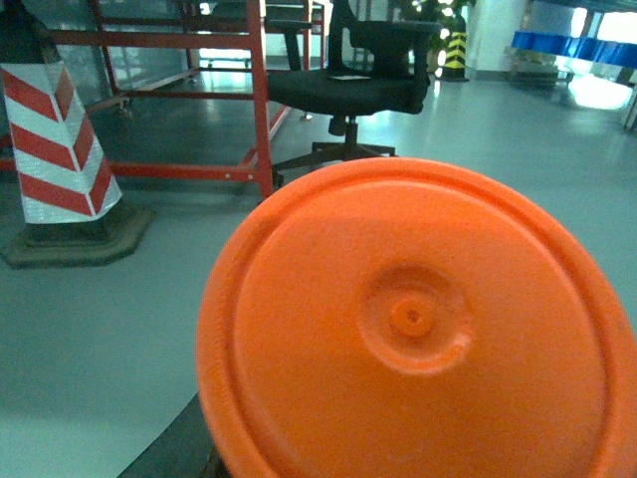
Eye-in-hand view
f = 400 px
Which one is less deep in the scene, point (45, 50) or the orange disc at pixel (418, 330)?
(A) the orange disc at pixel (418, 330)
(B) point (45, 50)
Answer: A
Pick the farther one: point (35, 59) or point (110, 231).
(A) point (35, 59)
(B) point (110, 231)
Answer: B
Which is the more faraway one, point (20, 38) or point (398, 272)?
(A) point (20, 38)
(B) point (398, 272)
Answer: A
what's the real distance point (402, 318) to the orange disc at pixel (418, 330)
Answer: 0.3 centimetres
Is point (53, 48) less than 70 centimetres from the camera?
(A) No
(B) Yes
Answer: A
